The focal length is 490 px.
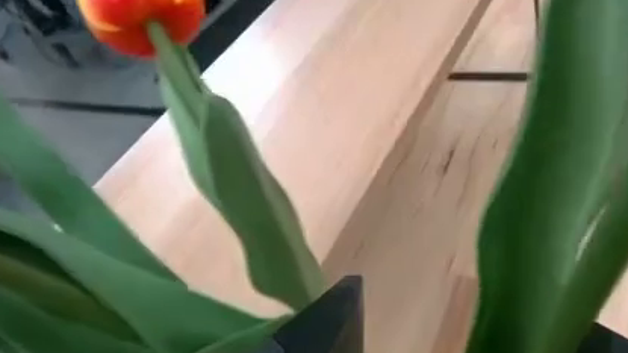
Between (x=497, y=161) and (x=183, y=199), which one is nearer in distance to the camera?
(x=183, y=199)

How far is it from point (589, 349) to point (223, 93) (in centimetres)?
31.8

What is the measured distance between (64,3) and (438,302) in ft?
11.682

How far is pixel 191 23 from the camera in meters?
0.144

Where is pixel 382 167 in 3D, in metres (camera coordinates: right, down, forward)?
(0.034, -0.004, 0.239)

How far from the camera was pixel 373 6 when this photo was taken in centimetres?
36.2

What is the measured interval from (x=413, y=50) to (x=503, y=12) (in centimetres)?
33.1

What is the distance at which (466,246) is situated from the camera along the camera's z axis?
0.359 metres

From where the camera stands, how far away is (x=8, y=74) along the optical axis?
3.998m

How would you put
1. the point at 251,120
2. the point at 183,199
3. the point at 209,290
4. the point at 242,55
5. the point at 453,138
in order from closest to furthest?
the point at 209,290 < the point at 183,199 < the point at 251,120 < the point at 242,55 < the point at 453,138

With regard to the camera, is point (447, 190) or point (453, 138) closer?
point (447, 190)

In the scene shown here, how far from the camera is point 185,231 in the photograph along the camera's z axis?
263mm

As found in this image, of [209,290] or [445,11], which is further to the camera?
[445,11]

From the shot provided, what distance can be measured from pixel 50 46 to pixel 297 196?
3931 mm

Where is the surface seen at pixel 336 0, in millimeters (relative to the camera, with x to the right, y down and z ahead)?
(19, -136, 393)

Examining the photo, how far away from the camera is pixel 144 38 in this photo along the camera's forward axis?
140 mm

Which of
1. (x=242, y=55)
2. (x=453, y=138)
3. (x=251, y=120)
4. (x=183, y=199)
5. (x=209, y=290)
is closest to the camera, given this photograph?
(x=209, y=290)

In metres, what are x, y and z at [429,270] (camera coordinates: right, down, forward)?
(0.087, 0.071, 0.359)

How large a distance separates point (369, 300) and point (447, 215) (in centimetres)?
9.4

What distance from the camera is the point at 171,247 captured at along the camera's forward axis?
0.257m

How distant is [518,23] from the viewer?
0.536 meters

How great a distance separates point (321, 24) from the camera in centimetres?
37.1

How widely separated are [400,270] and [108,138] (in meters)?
2.620
